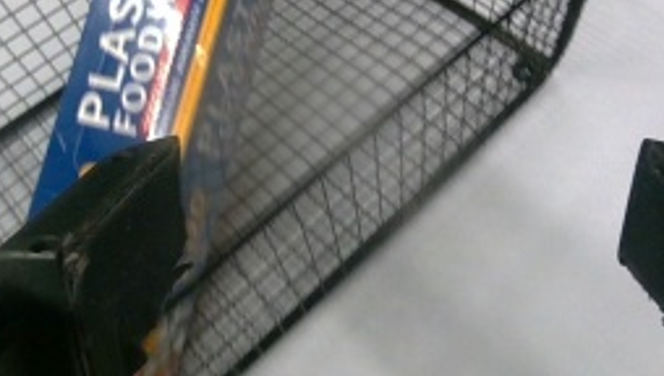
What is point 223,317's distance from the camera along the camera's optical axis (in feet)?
0.894

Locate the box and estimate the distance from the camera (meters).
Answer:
(171, 30), 0.202 meters

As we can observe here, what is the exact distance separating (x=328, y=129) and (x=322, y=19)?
8.2 cm

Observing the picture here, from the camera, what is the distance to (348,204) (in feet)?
0.965

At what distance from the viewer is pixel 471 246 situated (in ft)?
0.916

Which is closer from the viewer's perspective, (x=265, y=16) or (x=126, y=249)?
(x=126, y=249)

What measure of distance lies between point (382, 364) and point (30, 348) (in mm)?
207

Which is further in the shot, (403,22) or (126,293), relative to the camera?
(403,22)

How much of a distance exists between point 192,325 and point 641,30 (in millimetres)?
302

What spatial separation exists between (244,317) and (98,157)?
10.7 centimetres

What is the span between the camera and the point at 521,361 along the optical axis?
0.253 metres

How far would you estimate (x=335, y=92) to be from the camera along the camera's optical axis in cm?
32.5

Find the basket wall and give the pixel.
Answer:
(409,108)

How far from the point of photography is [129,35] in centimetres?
20.5

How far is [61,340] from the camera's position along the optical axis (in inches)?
2.65

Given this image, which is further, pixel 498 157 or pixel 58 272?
pixel 498 157

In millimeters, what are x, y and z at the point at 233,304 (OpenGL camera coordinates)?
(-45, -53, -269)

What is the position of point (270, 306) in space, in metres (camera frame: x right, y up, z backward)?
(-0.029, -0.055, -0.273)

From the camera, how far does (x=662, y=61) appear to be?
1.043ft
